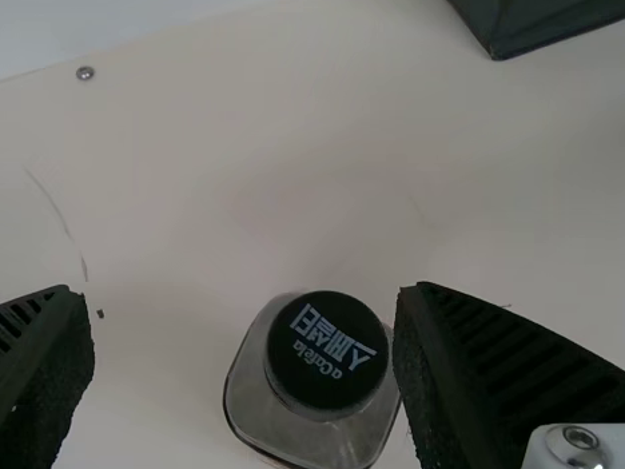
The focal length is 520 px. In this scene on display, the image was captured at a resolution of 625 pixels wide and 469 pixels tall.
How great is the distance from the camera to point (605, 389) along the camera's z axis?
8.5cm

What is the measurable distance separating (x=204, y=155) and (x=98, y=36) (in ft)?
0.453

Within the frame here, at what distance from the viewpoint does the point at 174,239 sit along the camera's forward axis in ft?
1.156

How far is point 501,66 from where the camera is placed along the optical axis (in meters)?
0.440

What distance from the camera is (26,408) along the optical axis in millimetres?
83

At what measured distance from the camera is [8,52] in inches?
15.15

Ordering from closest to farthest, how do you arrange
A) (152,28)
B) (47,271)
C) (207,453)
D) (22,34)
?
1. (207,453)
2. (47,271)
3. (22,34)
4. (152,28)

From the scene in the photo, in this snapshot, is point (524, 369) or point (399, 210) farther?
point (399, 210)

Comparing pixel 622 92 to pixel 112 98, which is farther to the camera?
pixel 622 92

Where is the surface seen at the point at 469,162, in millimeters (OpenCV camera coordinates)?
(116, -53, 396)

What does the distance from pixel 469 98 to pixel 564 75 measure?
8.5 cm

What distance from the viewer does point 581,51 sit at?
452 mm

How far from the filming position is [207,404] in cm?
30.6

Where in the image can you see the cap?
[329, 352]

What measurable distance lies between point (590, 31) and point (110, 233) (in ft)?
1.404

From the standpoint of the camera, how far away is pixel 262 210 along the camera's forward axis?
36.7 centimetres

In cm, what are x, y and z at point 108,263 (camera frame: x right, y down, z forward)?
(-13.7, 2.0, 34.1)

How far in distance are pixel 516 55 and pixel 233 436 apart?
0.371 metres
